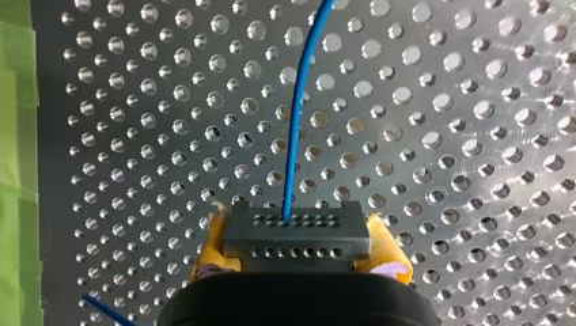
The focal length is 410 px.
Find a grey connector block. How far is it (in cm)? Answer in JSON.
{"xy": [314, 243], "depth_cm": 11.6}
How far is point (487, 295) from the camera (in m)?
0.239
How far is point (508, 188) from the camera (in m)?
0.216
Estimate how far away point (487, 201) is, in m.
0.221
